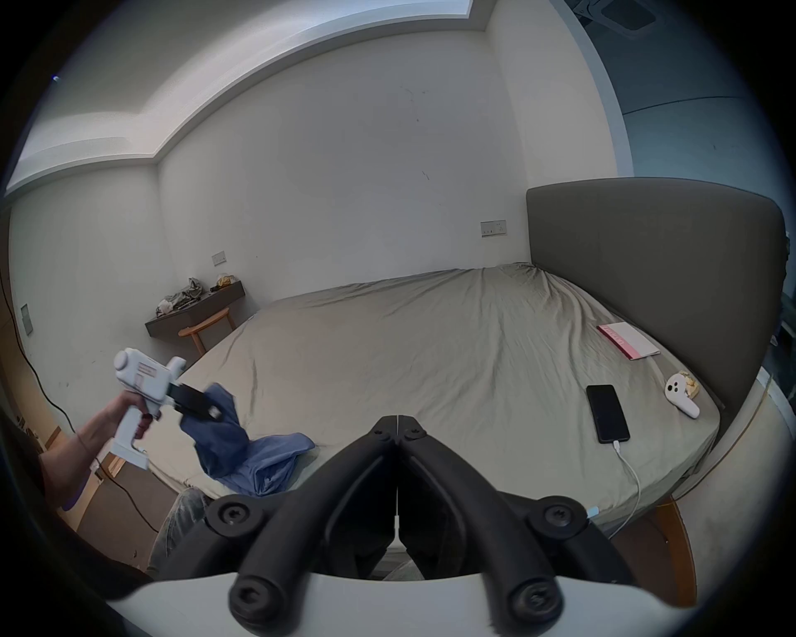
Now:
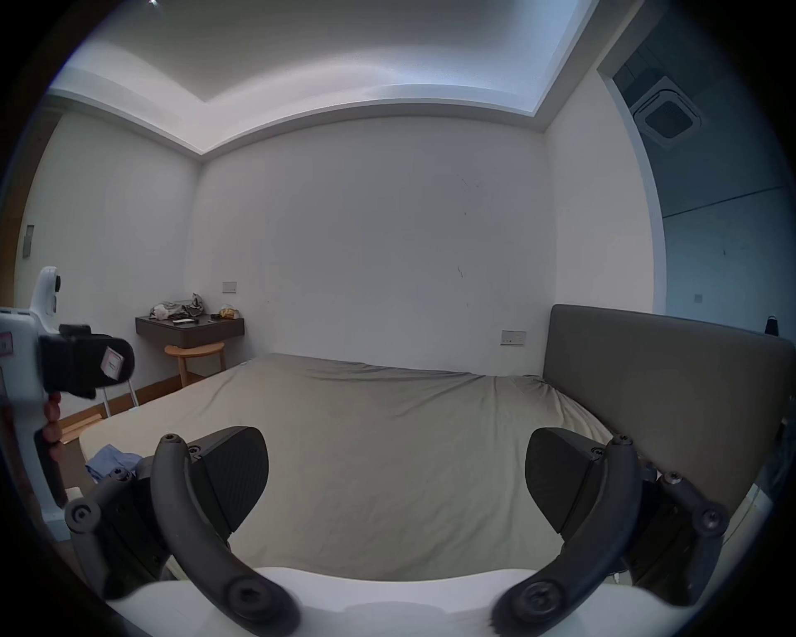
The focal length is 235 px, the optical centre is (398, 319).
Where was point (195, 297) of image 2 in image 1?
[192, 281]
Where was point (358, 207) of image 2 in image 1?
[313, 144]
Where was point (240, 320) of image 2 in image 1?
[237, 283]
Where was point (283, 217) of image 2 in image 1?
[247, 177]
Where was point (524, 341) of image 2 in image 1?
[505, 229]
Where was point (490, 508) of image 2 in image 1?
[473, 374]
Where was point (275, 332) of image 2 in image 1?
[270, 281]
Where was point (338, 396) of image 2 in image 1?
[335, 314]
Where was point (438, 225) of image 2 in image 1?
[393, 138]
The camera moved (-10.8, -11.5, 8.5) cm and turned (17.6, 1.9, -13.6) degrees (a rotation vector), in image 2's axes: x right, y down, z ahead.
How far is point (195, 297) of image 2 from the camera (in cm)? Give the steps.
In image 1: (192, 281)
Lens distortion: too large to triangulate
Depth by eye ≈ 155.2 cm
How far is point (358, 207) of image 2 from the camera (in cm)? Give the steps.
In image 1: (313, 144)
Lens distortion: too large to triangulate
Depth by eye ≈ 146.1 cm
